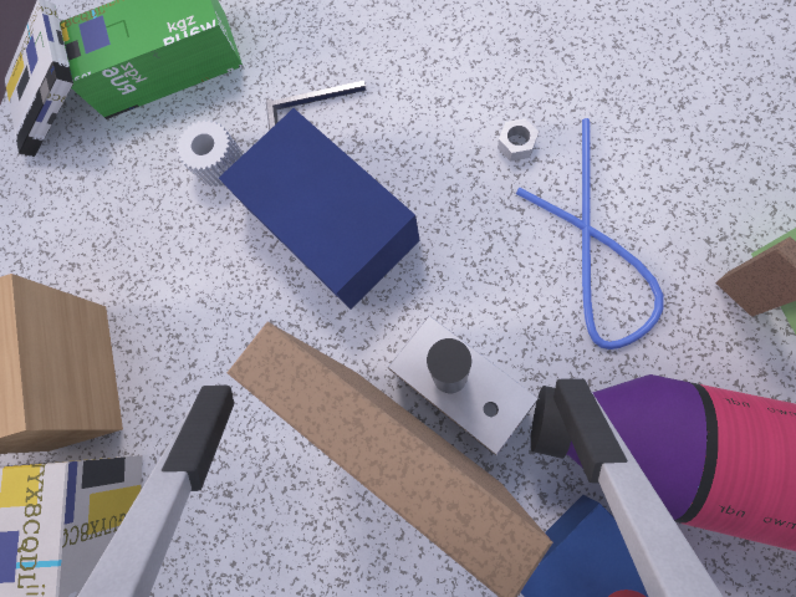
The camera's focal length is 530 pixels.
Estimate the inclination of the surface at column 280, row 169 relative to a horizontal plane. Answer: 0°
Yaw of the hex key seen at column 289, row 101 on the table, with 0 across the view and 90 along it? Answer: 10°
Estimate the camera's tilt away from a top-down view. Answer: 15°
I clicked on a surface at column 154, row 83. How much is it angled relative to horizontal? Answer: 90°
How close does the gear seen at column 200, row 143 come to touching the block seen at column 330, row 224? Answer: 0.02 m
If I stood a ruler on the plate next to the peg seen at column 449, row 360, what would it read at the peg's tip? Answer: 0.06 m
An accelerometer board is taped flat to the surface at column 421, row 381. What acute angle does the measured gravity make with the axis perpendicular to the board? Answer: 0°
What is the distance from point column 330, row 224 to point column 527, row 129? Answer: 0.12 m
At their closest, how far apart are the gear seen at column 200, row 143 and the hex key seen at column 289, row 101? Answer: 0.02 m
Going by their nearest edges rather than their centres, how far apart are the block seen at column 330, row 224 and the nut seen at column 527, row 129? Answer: 0.07 m
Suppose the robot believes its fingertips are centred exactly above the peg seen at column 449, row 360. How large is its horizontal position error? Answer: 0.02 m
